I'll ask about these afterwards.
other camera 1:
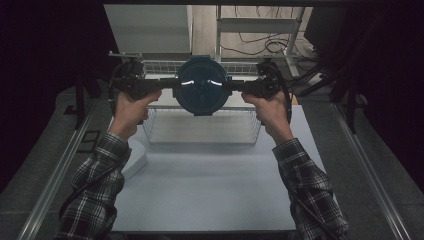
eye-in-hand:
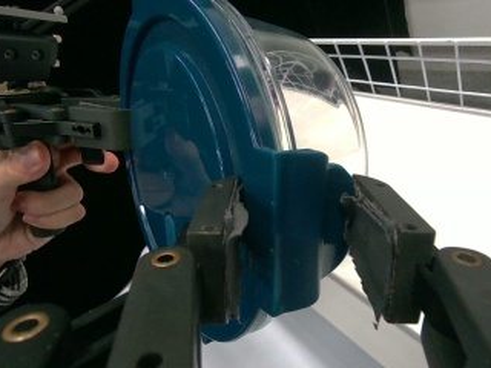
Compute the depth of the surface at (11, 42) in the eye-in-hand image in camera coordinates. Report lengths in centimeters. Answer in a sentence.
Relative to the camera, the surface at (11, 42) in the eye-in-hand image sits at a depth of 22.8 cm.

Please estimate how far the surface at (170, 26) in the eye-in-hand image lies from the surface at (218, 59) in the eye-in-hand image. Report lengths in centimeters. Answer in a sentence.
Measured point to point, the surface at (170, 26) in the eye-in-hand image and the surface at (218, 59) in the eye-in-hand image are 5.4 cm apart.

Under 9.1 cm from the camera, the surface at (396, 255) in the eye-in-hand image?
Yes

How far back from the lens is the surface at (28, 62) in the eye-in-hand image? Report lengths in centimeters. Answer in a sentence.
Seen from the camera, the surface at (28, 62) in the eye-in-hand image lies at a depth of 24.2 cm.

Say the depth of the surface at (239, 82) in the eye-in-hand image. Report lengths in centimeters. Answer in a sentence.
The distance between the lens and the surface at (239, 82) in the eye-in-hand image is 9.4 cm.

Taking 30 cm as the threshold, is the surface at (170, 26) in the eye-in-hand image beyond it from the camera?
No

